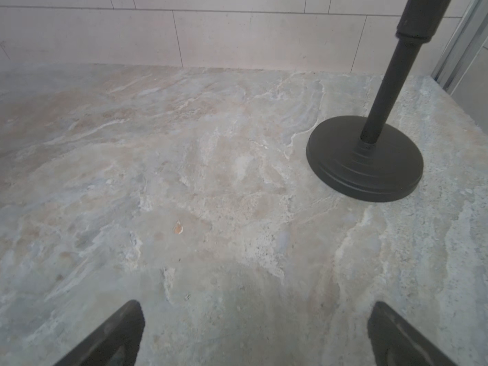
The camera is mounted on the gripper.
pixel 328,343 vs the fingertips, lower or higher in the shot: lower
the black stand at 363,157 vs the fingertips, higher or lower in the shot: higher
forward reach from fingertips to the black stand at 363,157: 15.5cm
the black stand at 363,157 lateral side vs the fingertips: right
